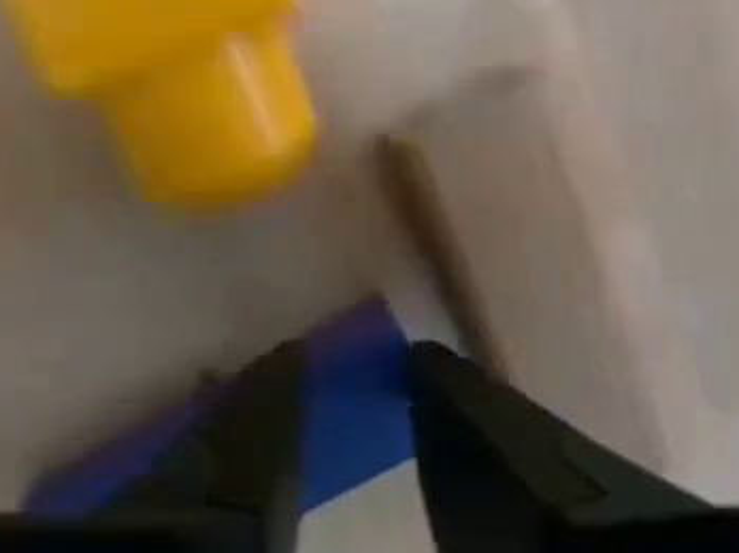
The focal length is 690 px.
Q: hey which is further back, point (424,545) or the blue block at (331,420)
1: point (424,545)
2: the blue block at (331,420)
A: 1
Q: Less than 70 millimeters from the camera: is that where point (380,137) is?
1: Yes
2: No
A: 2
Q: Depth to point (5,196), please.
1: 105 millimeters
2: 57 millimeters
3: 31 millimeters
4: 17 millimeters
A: 1
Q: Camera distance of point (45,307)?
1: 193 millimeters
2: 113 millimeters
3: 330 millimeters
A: 2
